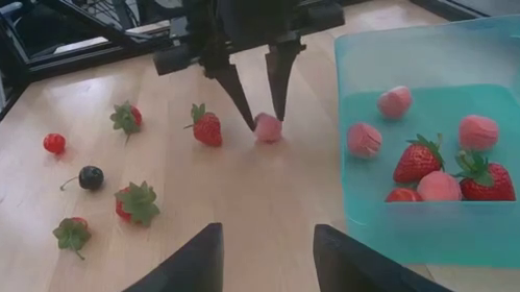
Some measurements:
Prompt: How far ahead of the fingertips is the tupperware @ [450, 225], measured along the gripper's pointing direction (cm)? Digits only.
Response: 8.2

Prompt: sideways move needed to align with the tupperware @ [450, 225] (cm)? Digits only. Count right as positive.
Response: +11.3

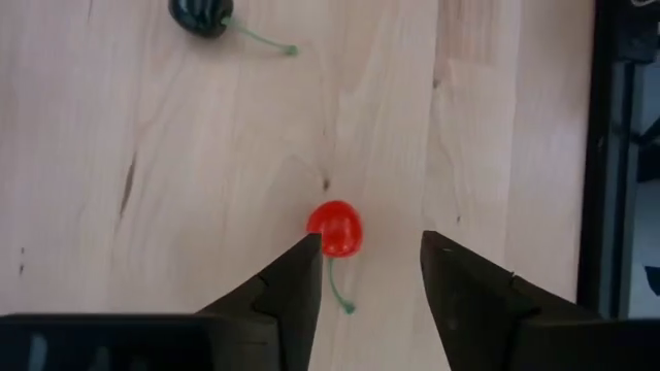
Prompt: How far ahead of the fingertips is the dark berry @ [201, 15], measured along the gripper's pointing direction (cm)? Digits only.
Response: 6.0

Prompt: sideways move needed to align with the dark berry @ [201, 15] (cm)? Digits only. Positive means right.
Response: -6.6

